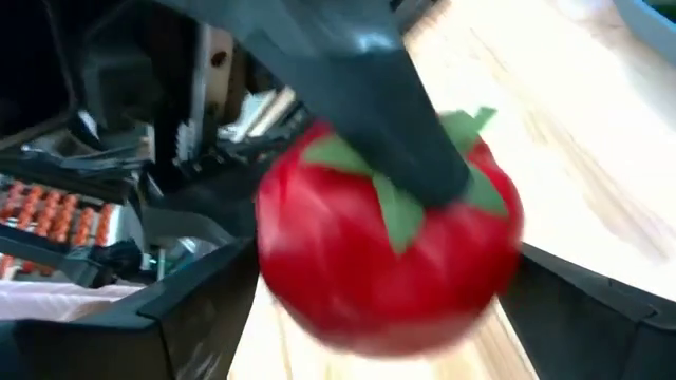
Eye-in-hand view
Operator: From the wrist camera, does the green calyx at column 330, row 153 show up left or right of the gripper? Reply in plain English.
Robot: The green calyx at column 330, row 153 is positioned to the gripper's left.
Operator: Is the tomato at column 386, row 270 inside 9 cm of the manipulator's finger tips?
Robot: Yep
